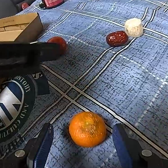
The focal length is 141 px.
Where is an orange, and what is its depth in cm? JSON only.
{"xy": [87, 132], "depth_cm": 11.1}
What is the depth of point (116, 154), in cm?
11.7
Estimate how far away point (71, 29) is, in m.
0.242
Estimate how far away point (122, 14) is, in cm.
24.0
